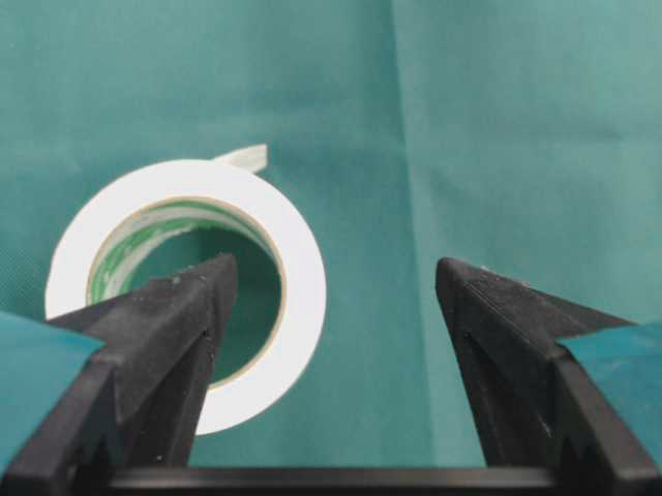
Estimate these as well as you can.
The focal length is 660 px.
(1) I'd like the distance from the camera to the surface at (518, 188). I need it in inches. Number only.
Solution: 12.1
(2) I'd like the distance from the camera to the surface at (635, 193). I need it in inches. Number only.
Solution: 12.2
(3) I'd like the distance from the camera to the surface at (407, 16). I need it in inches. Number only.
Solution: 13.2
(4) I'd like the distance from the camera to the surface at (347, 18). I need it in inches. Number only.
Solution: 13.1
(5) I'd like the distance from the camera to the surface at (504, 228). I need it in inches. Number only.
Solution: 12.0
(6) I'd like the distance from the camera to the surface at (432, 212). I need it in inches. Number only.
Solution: 12.2
